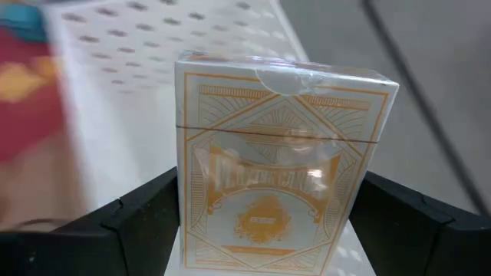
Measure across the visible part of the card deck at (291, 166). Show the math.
True span ~ 6.5 cm
Edge pixels: (178, 160), (365, 171)
Apparent span = sqrt((365 - 178)**2 + (171 - 160)**2) = 187 px
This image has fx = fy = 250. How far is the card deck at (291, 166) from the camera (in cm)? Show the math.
Distance = focal length * true span / apparent span = 250 * 6.5 / 187 = 8.7 cm
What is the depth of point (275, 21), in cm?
18.6
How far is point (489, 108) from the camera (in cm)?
151.9
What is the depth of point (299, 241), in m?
0.106
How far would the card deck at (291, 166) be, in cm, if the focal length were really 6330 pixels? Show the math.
Distance = focal length * true span / apparent span = 6330 * 6.5 / 187 = 220.0 cm
